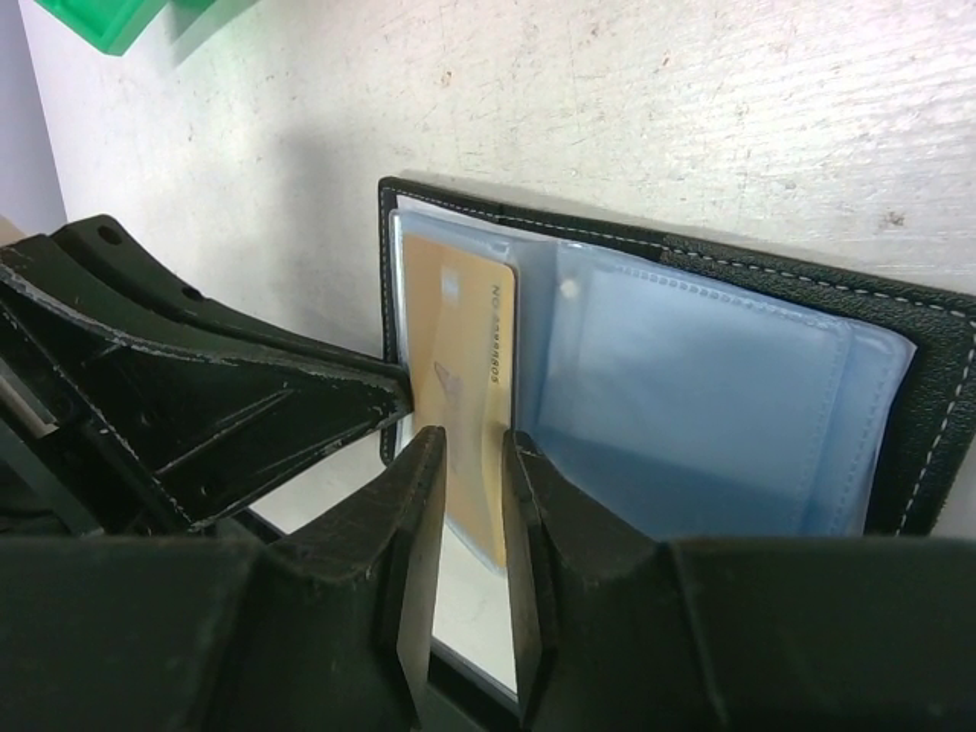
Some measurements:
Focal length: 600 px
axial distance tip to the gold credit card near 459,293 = 3.3 centimeters
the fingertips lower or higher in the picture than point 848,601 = higher
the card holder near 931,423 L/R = right
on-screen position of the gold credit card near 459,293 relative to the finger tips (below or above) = above
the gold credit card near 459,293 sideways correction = 0.4 centimeters to the left
